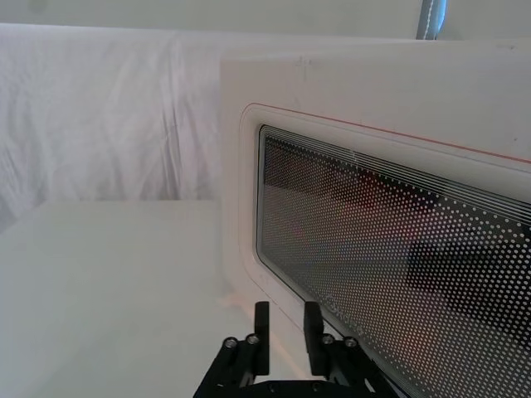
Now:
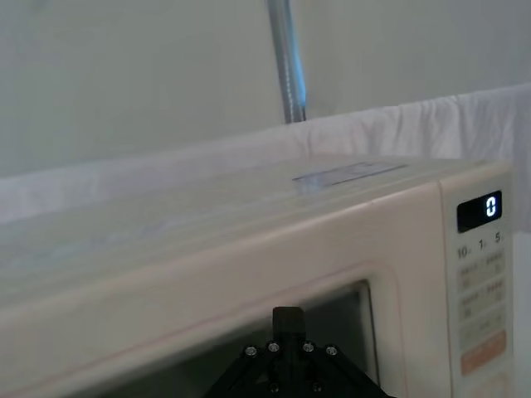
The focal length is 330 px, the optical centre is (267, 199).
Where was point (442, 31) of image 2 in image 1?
out of view
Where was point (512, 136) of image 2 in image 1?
out of view
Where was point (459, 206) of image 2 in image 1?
out of view
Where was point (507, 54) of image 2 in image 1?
out of view
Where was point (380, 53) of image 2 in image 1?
out of view
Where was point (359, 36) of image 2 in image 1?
out of view
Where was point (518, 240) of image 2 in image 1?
out of view
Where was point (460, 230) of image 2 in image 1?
out of view
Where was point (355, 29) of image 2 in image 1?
out of view
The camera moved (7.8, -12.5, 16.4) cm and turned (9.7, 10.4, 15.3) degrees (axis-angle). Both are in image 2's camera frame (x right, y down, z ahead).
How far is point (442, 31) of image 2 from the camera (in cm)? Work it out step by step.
In image 1: out of view, so can't triangulate
Estimated depth ≈ 92.1 cm
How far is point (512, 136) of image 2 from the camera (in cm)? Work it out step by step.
In image 1: out of view, so can't triangulate
Estimated depth ≈ 74.2 cm
